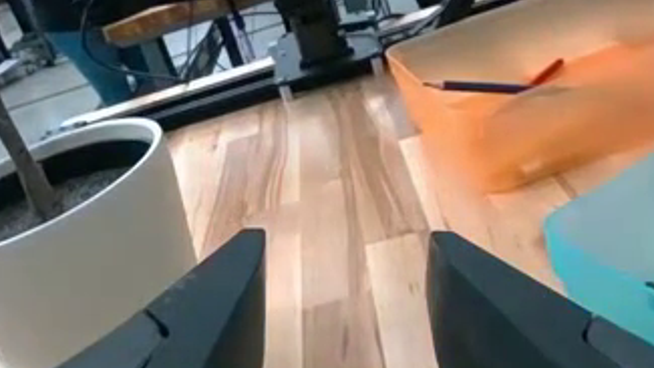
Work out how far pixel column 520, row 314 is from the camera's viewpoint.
approximately 7.8 centimetres
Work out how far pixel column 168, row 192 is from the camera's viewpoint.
approximately 31.4 centimetres
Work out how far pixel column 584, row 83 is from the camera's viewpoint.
approximately 41.7 centimetres
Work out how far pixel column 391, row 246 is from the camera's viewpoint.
approximately 42.6 centimetres
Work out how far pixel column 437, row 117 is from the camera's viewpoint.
approximately 46.8 centimetres
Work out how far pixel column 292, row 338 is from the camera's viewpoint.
approximately 37.6 centimetres
